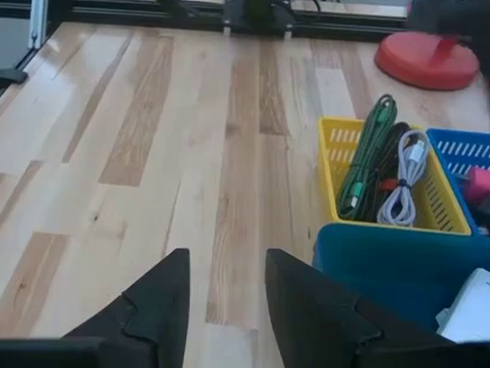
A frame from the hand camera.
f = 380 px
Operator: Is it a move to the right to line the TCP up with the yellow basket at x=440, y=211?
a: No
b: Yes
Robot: b
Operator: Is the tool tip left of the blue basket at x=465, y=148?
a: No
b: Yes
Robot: b
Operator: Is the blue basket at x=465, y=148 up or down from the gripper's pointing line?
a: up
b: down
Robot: b
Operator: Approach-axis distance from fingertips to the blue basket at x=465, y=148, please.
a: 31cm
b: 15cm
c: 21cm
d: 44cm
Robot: a
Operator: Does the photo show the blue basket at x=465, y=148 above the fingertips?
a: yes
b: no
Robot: a
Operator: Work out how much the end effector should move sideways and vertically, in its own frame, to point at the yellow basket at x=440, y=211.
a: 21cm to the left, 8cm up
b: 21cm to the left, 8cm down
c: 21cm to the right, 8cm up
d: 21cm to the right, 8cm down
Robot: d
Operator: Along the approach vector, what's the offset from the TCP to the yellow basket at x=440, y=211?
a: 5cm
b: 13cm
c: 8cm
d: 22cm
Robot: d
